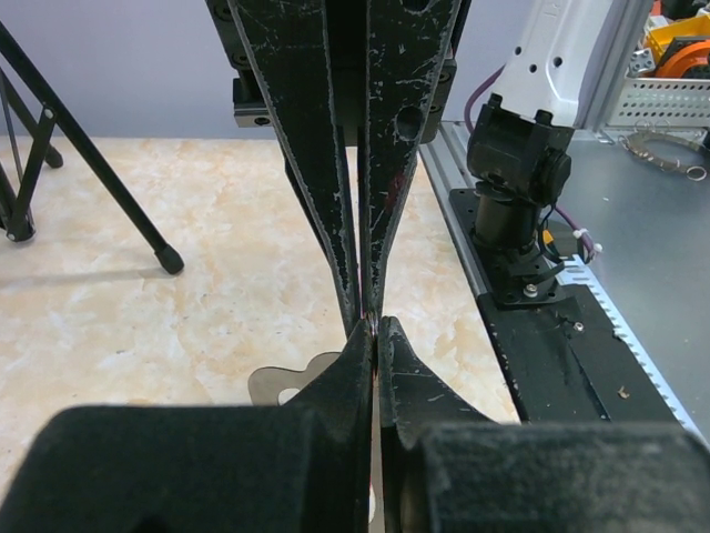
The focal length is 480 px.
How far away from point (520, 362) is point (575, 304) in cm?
9.4

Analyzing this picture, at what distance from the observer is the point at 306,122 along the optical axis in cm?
12.8

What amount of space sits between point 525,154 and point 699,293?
9.74 inches

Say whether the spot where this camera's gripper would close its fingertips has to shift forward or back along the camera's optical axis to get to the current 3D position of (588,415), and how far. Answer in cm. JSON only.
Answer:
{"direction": "forward", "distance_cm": 20.4}

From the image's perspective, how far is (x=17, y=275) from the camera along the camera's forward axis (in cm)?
44.6

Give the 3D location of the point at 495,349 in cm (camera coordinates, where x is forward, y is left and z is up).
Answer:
(40.5, -12.1, -7.1)

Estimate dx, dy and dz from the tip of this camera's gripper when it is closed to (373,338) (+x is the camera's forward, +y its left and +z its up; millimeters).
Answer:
(-22, 3, 0)

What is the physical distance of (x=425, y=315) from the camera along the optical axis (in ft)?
1.410

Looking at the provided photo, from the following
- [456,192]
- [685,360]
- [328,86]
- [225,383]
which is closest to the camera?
[328,86]

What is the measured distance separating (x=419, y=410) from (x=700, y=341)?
1.485 ft

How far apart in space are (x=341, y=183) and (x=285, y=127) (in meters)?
0.022

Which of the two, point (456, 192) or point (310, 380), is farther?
point (456, 192)

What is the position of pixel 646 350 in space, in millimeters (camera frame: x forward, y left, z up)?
(404, -255, -73)

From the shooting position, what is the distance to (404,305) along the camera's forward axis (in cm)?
43.9

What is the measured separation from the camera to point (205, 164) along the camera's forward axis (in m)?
0.619

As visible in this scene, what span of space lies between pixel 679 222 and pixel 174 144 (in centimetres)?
65.3

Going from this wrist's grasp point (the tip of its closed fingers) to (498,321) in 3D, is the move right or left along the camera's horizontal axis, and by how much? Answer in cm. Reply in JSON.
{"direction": "right", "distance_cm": 12.2}

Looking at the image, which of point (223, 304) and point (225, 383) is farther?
point (223, 304)

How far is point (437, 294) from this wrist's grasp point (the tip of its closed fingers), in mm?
311

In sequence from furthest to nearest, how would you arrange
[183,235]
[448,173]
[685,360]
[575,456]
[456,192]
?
[448,173], [456,192], [183,235], [685,360], [575,456]

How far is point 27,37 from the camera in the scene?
62.8 cm

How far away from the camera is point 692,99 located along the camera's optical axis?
750 millimetres

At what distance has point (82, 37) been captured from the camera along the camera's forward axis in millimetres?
633

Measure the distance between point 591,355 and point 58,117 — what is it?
468 mm

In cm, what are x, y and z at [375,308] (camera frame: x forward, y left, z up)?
(15.6, -0.7, -1.4)

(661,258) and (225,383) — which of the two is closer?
(225,383)

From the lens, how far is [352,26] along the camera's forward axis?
113mm
